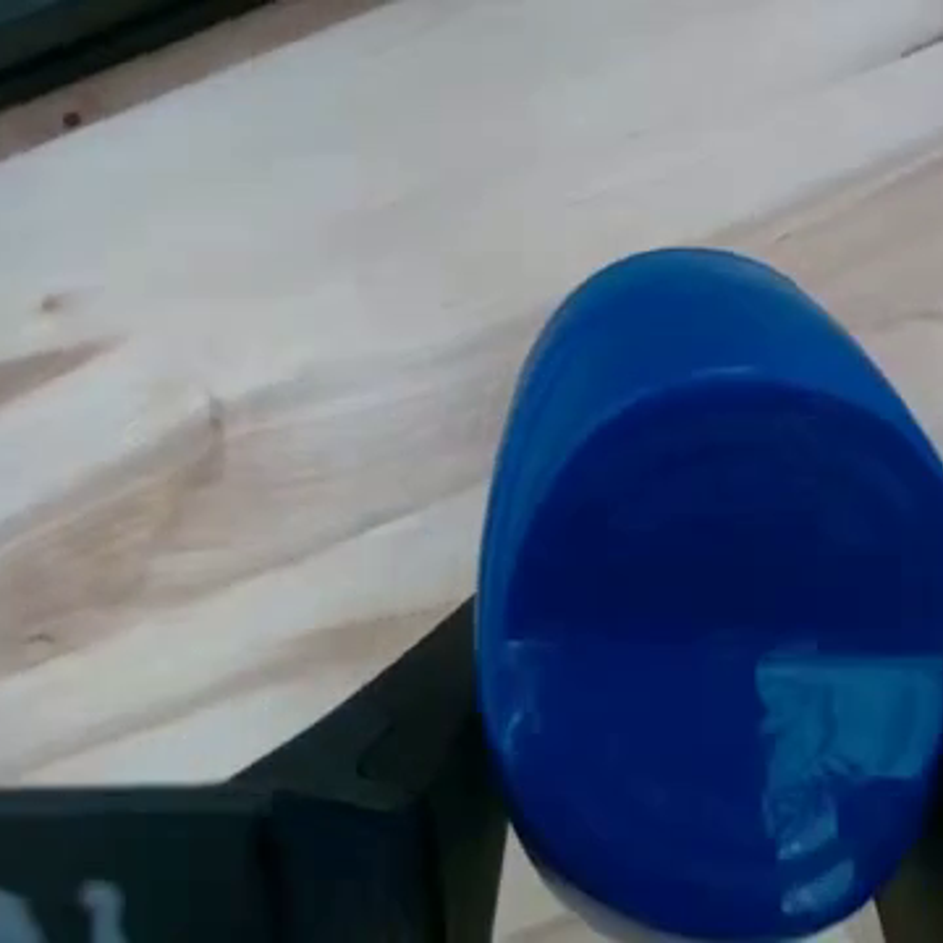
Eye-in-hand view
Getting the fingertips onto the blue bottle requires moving 0 cm right, 2 cm up and 3 cm back.
